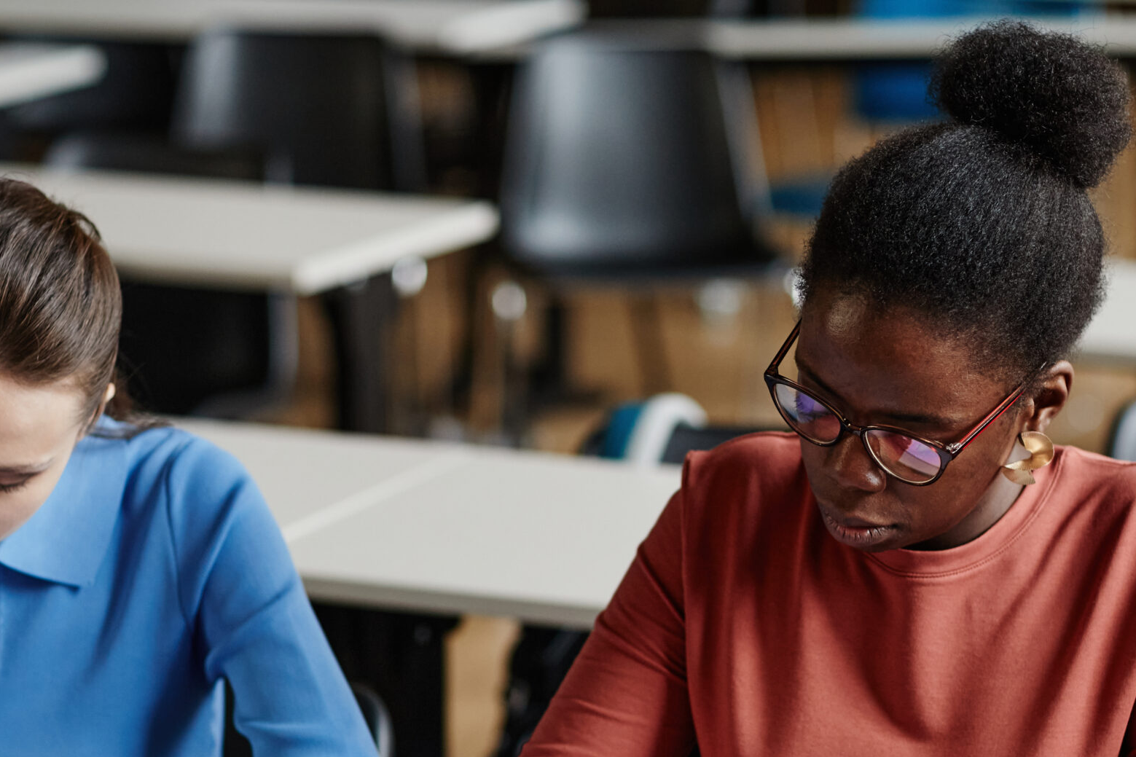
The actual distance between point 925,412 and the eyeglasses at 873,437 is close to 0.03 meters.
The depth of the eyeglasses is 1.83 meters.
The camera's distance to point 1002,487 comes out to 1.94 meters.
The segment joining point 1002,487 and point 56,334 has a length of 0.60 meters.
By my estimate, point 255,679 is 2.06 meters from the camera.
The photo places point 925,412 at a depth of 1.83 meters.
